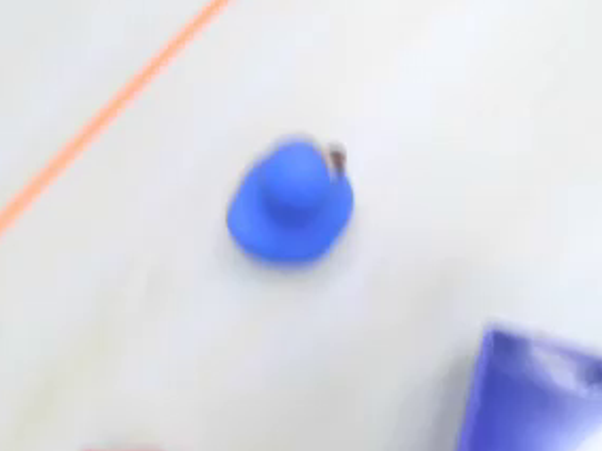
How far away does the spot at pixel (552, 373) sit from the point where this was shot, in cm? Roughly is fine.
30 cm
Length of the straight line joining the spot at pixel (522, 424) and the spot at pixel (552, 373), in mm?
24 mm
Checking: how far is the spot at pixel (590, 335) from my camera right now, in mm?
308 mm
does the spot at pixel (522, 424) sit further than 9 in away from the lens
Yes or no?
Yes
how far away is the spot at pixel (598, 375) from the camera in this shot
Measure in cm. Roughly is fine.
29 cm
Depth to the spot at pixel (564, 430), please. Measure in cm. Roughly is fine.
28 cm
